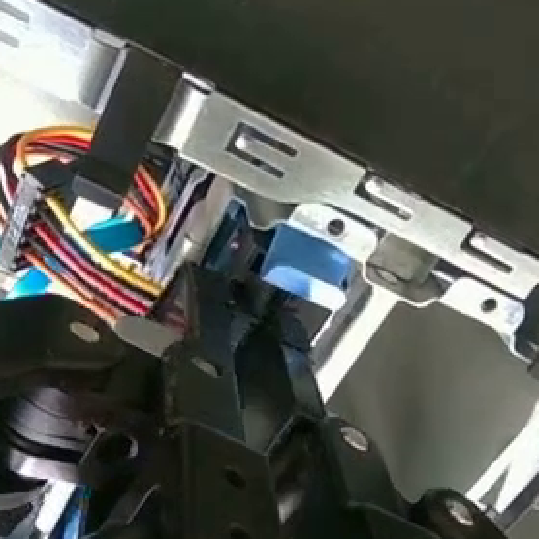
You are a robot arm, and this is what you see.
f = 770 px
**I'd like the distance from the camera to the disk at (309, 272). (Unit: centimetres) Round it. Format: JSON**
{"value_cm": 15}

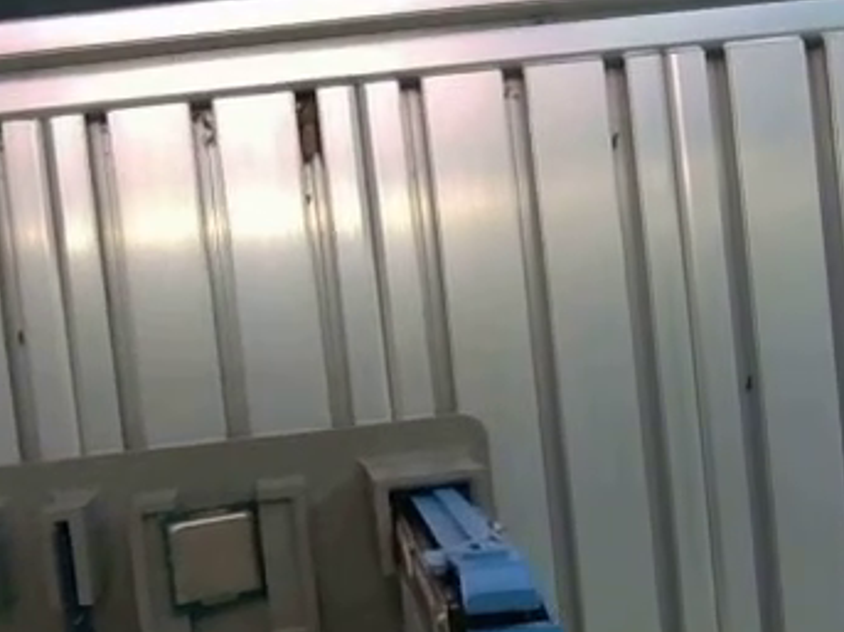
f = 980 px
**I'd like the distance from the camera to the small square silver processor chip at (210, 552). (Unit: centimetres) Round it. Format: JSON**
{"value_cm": 36}

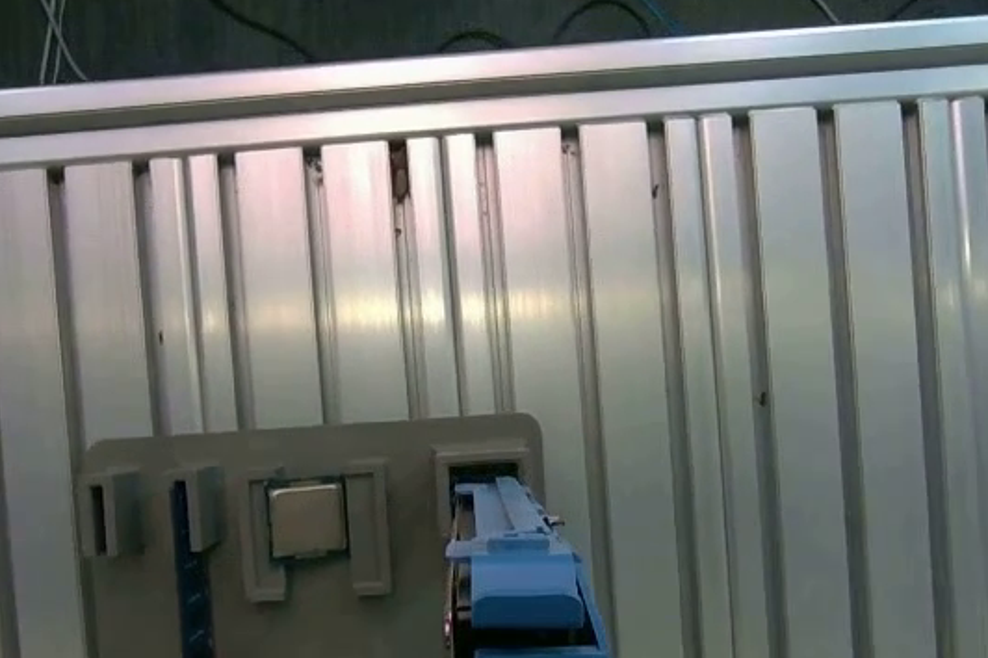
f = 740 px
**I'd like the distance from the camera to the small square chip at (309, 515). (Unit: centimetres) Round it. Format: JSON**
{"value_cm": 32}

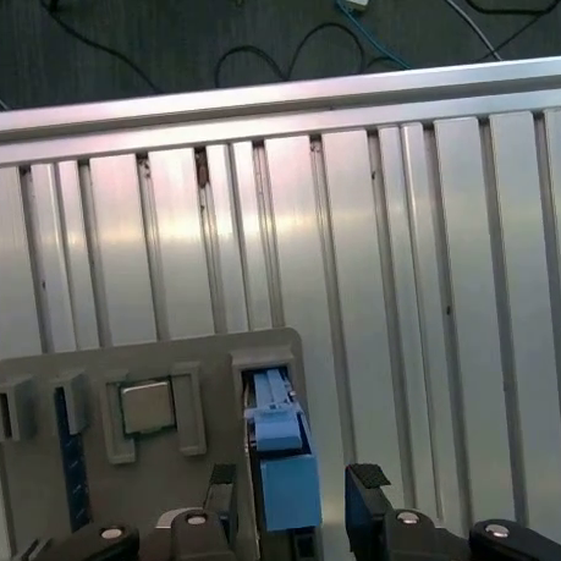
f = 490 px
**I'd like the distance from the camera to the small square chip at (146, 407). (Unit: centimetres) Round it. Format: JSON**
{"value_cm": 32}

